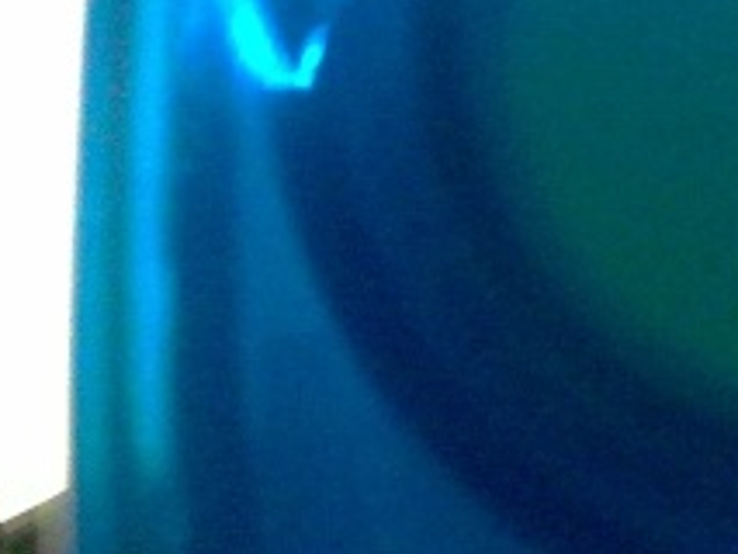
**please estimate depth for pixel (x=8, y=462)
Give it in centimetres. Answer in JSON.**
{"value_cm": 23.4}

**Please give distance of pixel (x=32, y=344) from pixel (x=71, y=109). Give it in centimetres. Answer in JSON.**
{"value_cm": 7.3}

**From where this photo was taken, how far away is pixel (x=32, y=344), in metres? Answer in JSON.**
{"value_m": 0.238}

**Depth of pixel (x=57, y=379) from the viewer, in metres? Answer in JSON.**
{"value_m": 0.236}

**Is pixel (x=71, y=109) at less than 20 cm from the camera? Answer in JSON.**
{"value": false}

